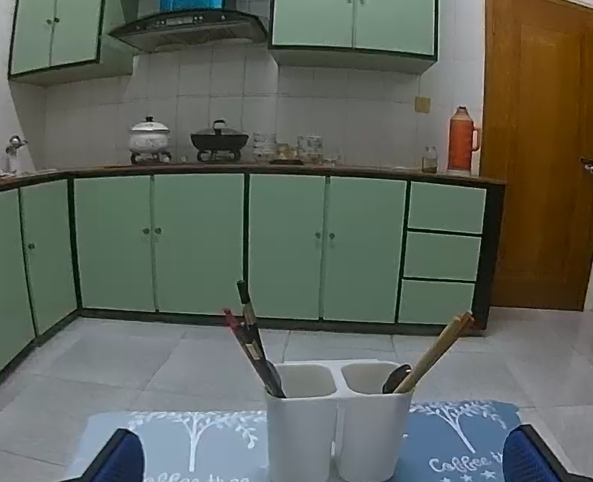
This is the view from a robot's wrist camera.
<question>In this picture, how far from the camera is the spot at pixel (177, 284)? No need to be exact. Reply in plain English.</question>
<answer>219cm or so.</answer>
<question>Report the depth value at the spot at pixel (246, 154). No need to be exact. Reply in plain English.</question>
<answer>236cm or so.</answer>
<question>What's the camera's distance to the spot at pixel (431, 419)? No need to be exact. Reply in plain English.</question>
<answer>56cm from the camera.</answer>
